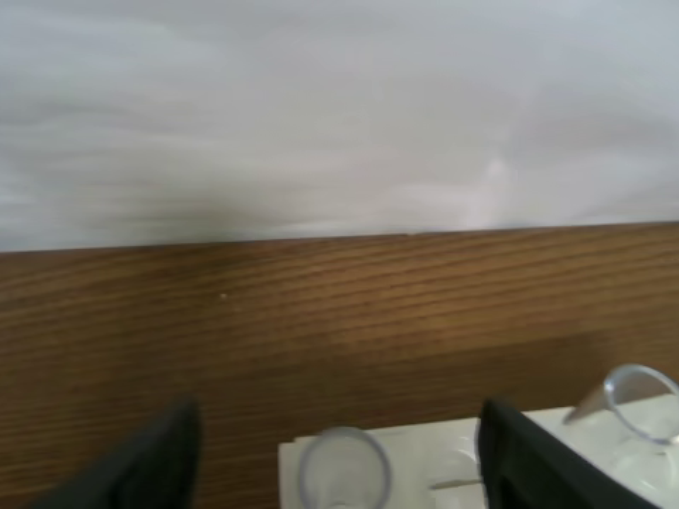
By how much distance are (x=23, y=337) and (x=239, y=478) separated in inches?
5.14

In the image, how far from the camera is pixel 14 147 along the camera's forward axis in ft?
0.676

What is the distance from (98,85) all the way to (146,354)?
125 millimetres

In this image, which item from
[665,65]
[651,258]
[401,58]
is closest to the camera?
[401,58]

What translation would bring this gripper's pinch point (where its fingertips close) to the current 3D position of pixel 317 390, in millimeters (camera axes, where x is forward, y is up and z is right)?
(125, -30, -10)

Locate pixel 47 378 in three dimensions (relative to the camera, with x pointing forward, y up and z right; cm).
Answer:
(21.4, -5.9, -13.8)

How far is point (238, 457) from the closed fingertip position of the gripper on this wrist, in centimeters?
12.5

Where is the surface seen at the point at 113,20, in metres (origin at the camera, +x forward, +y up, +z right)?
(0.169, 0.087, -0.084)

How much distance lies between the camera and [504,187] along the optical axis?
26.8cm

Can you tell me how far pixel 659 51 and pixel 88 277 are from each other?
12.20 inches

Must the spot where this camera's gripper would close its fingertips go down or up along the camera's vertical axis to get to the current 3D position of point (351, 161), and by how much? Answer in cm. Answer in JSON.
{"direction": "up", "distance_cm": 8.4}

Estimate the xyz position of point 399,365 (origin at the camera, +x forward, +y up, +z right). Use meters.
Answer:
(0.234, -0.057, 0.031)

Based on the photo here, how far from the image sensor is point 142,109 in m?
0.199

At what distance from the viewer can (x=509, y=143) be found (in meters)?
0.244

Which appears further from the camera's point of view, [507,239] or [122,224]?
[507,239]

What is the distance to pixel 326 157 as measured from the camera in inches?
9.17

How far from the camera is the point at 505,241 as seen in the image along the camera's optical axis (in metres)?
0.295

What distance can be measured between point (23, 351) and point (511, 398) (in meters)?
0.242

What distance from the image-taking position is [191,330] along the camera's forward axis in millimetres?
236

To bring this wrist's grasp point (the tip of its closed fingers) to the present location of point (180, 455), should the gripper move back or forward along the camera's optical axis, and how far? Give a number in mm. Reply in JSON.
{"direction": "back", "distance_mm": 17}

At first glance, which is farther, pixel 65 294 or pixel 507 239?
pixel 507 239

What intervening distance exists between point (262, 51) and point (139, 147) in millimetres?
76

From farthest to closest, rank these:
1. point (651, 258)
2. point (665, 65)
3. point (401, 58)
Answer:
point (651, 258) → point (665, 65) → point (401, 58)

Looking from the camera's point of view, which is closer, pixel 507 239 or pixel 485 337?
pixel 485 337

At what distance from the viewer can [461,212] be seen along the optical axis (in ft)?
0.921

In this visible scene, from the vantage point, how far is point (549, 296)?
272 millimetres

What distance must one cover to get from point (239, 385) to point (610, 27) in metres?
0.235
